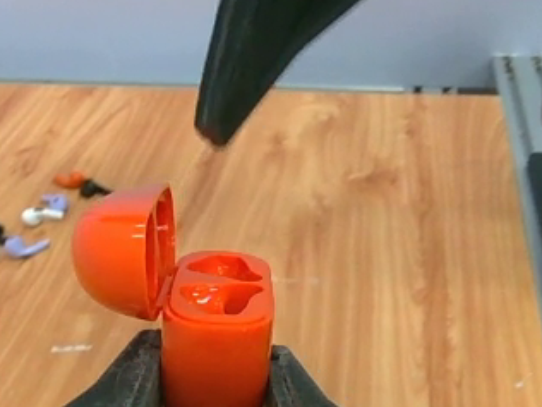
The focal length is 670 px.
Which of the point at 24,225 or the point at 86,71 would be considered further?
the point at 86,71

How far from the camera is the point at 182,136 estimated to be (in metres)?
0.643

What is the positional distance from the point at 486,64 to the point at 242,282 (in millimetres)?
705

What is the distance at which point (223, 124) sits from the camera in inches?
5.30

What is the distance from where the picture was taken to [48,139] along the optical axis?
2.123ft

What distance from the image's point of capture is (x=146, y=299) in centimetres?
11.4

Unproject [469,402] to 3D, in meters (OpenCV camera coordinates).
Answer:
(0.112, 0.113, 0.380)

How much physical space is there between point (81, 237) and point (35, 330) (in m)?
0.350

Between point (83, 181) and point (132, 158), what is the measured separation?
0.187 feet

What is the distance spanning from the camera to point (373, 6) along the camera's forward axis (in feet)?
2.458

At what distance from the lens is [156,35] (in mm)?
805

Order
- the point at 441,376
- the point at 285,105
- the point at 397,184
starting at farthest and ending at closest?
the point at 285,105 → the point at 397,184 → the point at 441,376

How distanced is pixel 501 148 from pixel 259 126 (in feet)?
0.715

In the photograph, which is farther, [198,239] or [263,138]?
[263,138]

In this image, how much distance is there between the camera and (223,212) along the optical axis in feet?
1.768

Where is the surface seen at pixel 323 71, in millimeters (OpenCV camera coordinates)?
(58, -151, 799)

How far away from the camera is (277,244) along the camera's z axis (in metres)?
0.502

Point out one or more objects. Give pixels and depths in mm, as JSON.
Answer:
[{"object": "small red charging case", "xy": [218, 347], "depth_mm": 111}, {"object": "earbuds", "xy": [30, 215], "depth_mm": 529}]
